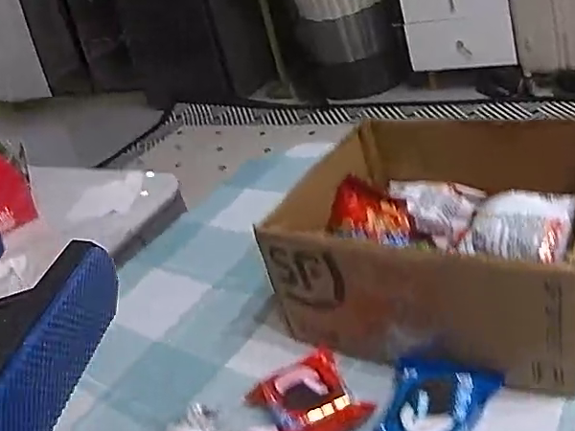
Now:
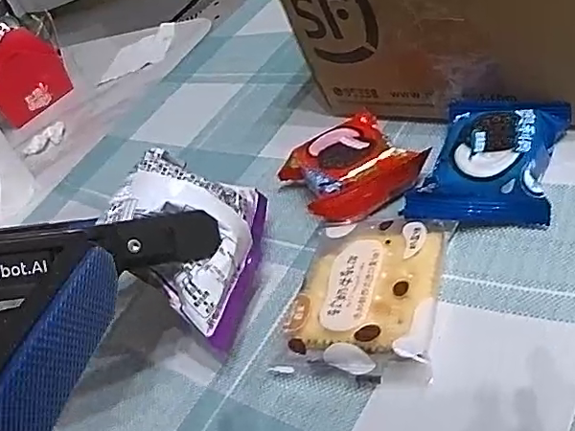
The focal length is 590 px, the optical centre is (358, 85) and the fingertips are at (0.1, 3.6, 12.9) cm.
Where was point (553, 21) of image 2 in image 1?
[497, 315]
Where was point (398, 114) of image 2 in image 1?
[353, 352]
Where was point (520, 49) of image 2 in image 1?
[466, 326]
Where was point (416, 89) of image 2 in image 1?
[372, 338]
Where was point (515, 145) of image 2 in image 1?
[452, 410]
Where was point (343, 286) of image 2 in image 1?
out of view
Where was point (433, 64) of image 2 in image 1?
[389, 325]
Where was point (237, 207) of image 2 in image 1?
out of view
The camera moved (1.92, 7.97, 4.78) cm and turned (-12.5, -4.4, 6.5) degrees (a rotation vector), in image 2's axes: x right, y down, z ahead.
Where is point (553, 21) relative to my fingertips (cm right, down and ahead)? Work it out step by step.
In image 1: (497, 315)
Lens distortion: too large to triangulate
Estimated depth ≈ 26.8 cm
Right of the camera ≈ 9.3 cm
Down from the camera ≈ -3.0 cm
From the fingertips = (right, down, depth) - fingertips = (9.3, -3.0, 26.8) - (0.1, 3.6, 12.9) = (9.2, -6.6, 13.9) cm
Between the fingers? no
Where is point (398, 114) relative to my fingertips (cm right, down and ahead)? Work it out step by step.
In image 1: (353, 352)
Lens distortion: too large to triangulate
Estimated depth ≈ 36.4 cm
Right of the camera = (x - centre x) · depth / focal length = (398 - 358) · 36.4 / 590 = 2.5 cm
Down from the camera = (y - centre y) · depth / focal length = (114 - 85) · 36.4 / 590 = 1.8 cm
From the fingertips = (right, down, depth) - fingertips = (2.5, 1.8, 36.4) - (0.1, 3.6, 12.9) = (2.4, -1.8, 23.5) cm
Between the fingers? no
